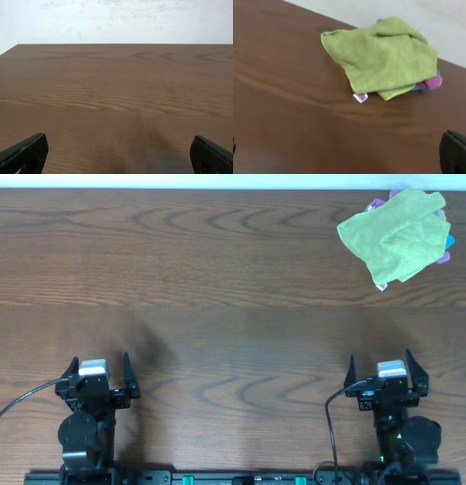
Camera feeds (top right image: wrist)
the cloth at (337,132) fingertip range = 0.22 m.
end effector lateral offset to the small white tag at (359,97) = Right: 0.04 m.
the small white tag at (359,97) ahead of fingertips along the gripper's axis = 0.26 m.
